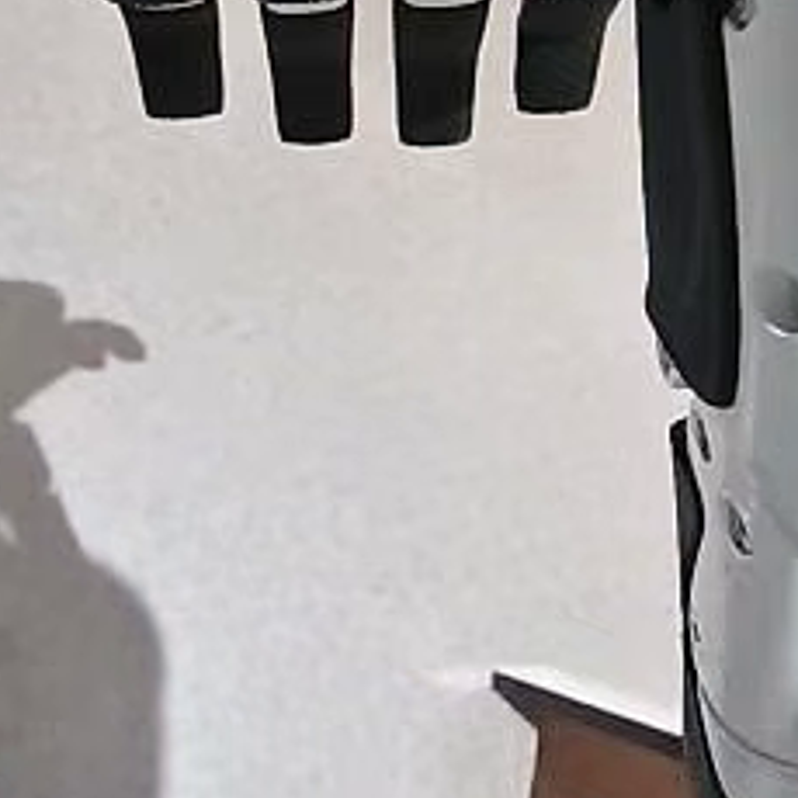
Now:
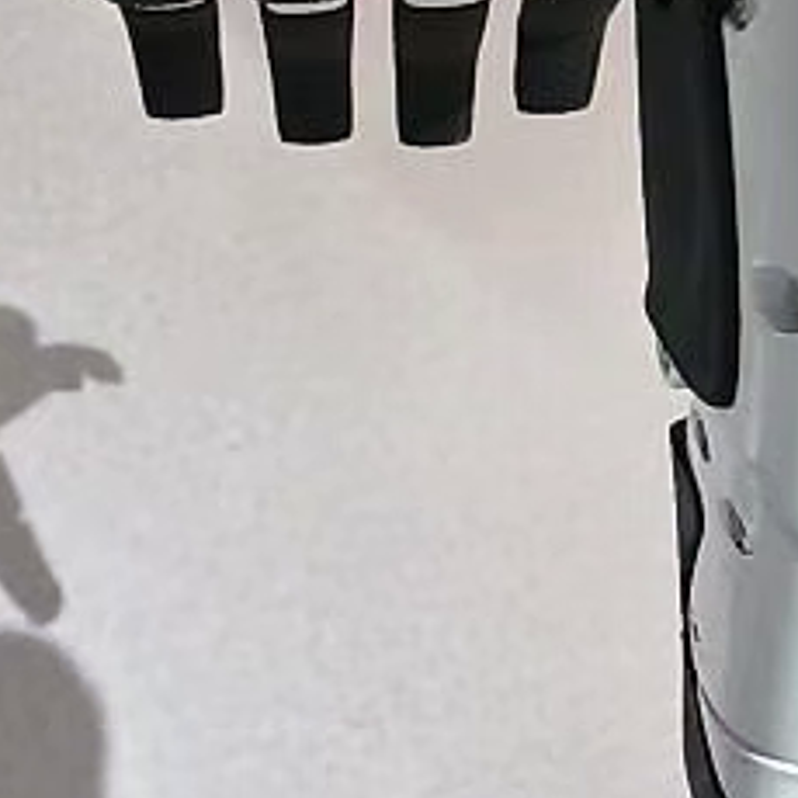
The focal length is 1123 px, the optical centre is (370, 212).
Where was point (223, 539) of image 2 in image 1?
[241, 423]
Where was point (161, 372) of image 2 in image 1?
[171, 268]
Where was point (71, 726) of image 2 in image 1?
[106, 602]
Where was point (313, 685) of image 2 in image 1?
[336, 555]
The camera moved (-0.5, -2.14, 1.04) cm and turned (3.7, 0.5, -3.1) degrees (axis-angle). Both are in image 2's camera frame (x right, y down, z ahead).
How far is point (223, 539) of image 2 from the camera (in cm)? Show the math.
Same point in image 1: (241, 423)
Lens distortion: small
Corrected for the turn = (241, 423) rotated by (-3.7, -0.5, 3.1) degrees = (216, 492)
Disparity in y = 492 − 539 = -47 px
Pixels from centre = 492 − 212 = 280 px
Depth = (focal length × move down − pixels from centre × move ahead) ÷ disparity = (1123 × (-2.14) − 280 × 1.04) ÷ (-47) = (-2403.22 − 291.2) ÷ (-47) = -2694.42 ÷ (-47) = 57.3 cm
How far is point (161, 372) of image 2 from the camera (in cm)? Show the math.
Same point in image 1: (171, 268)
Lens distortion: small
Corrected for the turn = (171, 268) rotated by (-3.7, -0.5, 3.1) degrees = (155, 330)
Disparity in y = 330 − 372 = -42 px
Pixels from centre = 330 − 212 = 118 px
Depth = (focal length × move down − pixels from centre × move ahead) ÷ disparity = (1123 × (-2.14) − 118 × 1.04) ÷ (-42) = (-2403.22 − 122.72) ÷ (-42) = -2525.94 ÷ (-42) = 60.1 cm
